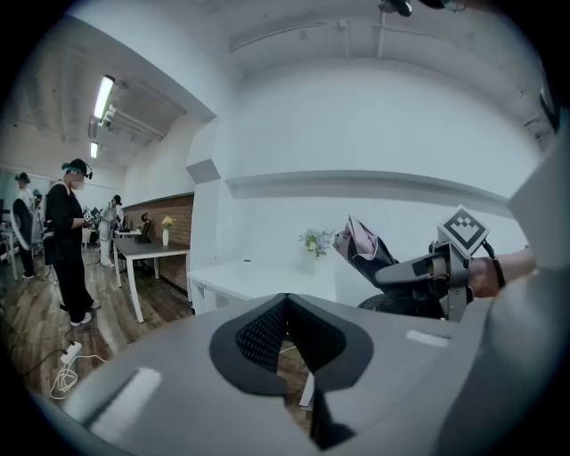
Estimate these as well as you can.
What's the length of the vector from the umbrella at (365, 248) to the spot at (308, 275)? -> Best guess: 707 mm.
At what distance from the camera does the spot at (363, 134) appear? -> Its depth is about 780 mm.
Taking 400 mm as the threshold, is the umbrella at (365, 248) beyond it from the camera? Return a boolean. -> False
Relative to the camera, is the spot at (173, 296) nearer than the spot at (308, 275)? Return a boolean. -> False
